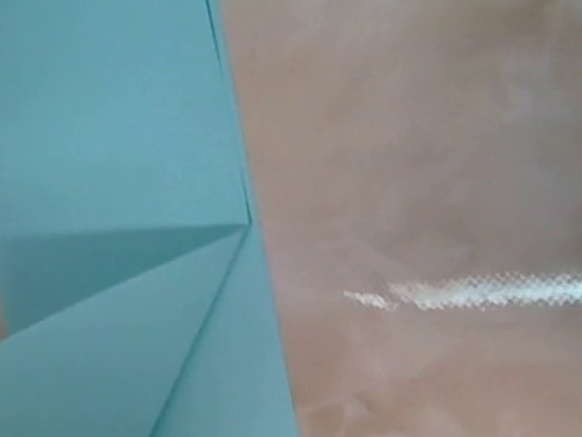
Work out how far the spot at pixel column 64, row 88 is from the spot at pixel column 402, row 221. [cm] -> 10.5 centimeters
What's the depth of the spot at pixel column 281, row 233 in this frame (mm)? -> 157 millimeters
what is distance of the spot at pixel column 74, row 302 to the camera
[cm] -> 19.4 centimeters
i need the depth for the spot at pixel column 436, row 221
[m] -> 0.137 meters
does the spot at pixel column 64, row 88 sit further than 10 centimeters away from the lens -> yes
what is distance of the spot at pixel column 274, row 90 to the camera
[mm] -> 158 millimeters
